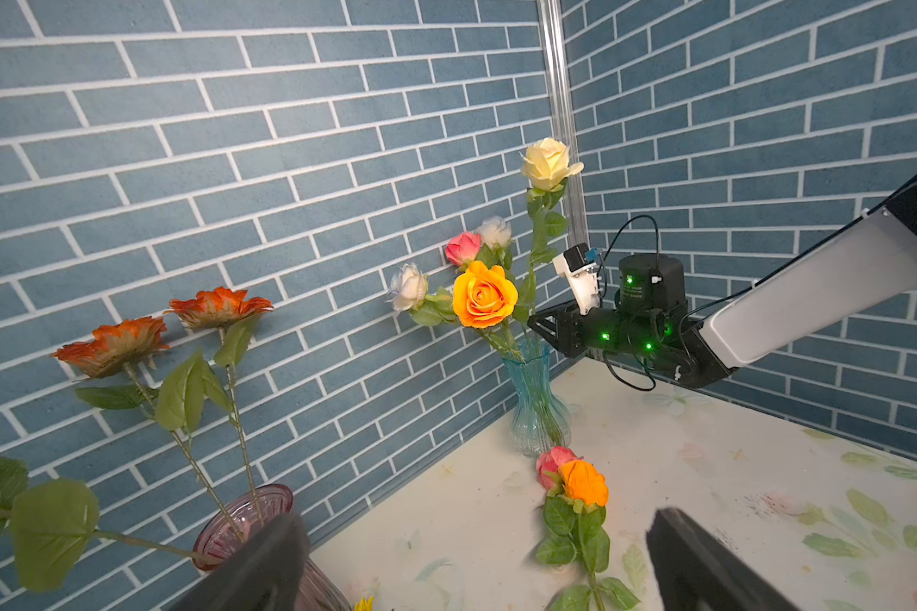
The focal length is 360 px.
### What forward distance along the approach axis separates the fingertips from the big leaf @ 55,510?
~130 mm.

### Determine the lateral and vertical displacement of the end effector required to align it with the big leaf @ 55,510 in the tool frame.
Left by 338 mm / down by 178 mm.

